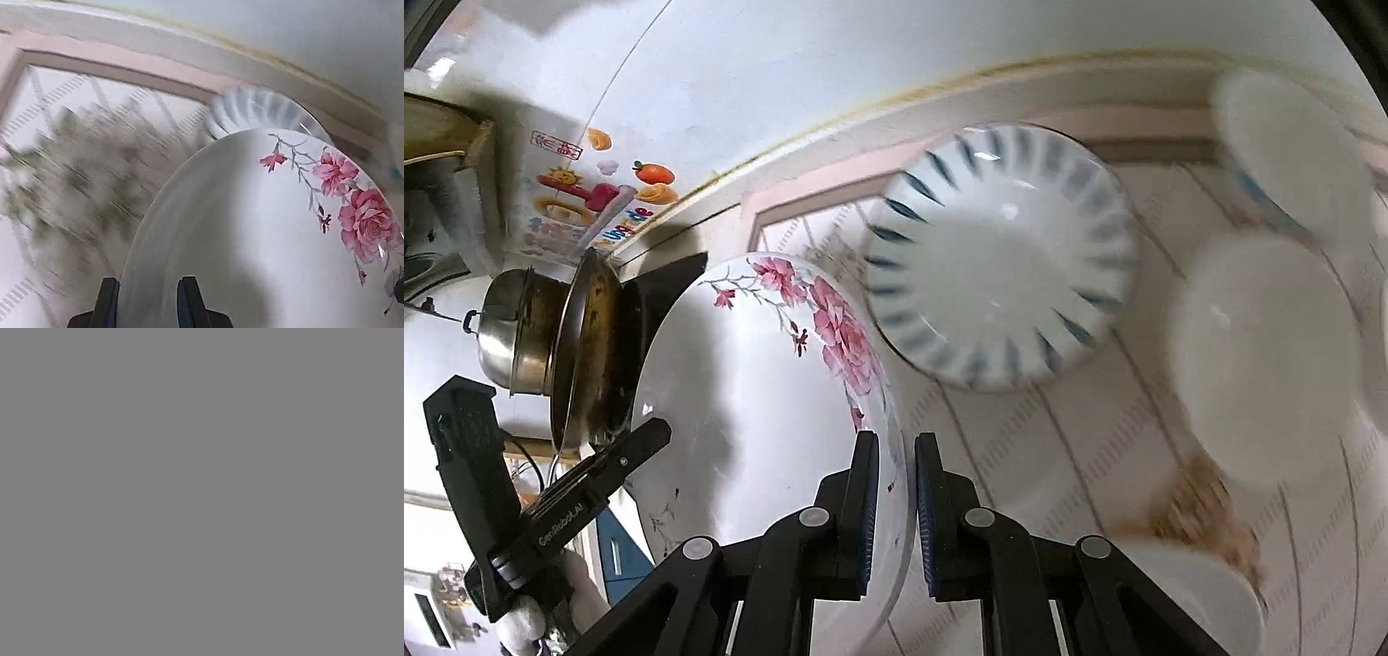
1. Could you check if the point at (396,202) is closer to the camera than 72cm? Answer yes or no.
yes
2. Is the point at (18,33) nearer the camera than the pink patterned mat at (50,170), or is it the reverse? Reply in plain English.
Comparing the point at (18,33) and the pink patterned mat at (50,170), the smaller distance from the camera belongs to the pink patterned mat at (50,170).
3. From the camera, how far is the point at (187,241)? No need to be exact. Reply in plain English.
The scene depth at the point at (187,241) is 13cm.
4. Who is nearer to the camera, the point at (202,82) or the point at (163,233)? Reply in plain English.
When the point at (202,82) and the point at (163,233) are compared by distance to the camera, the closer is the point at (163,233).
5. Which one is more distant from the lens: the point at (210,37) or the point at (26,218)? Reply in plain English.
Checking the point at (210,37) against the point at (26,218), the farther from the camera turns out to be the point at (210,37).
6. Quick check: how far is the point at (187,241) from the pink patterned mat at (50,170)? No need to be exact. Reply in plain English.
The Euclidean distance from the point at (187,241) to the pink patterned mat at (50,170) measures 17cm.
7. I want to know how far the point at (396,202) is from the point at (210,37). No need to be exact. Reply in plain English.
The actual distance between the point at (396,202) and the point at (210,37) is close to 29cm.
